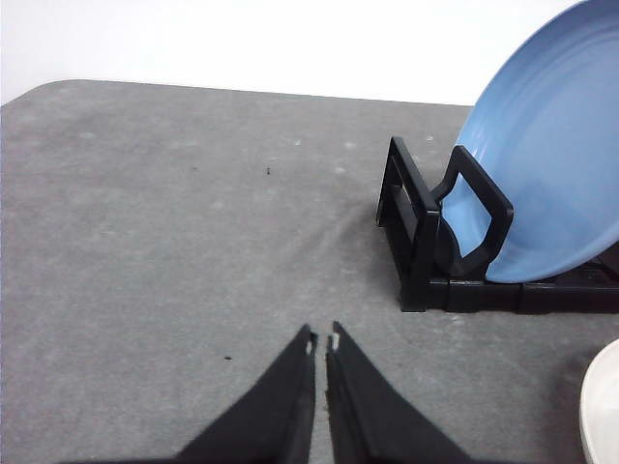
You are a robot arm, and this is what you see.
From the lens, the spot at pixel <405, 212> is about 32.6 cm away.
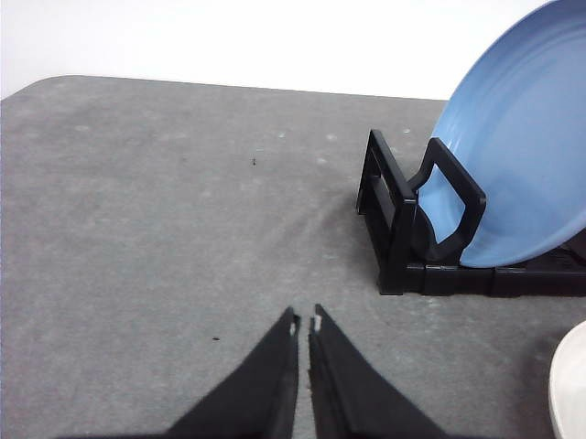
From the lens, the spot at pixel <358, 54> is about 65.8 cm away.
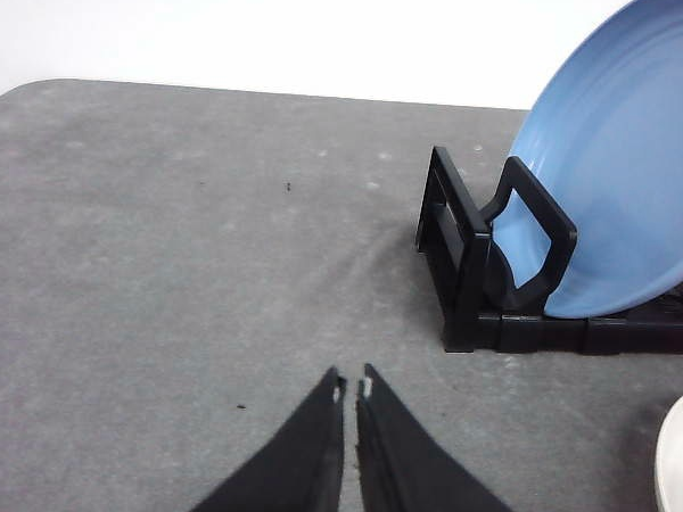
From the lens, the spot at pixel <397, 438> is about 8.9 cm away.
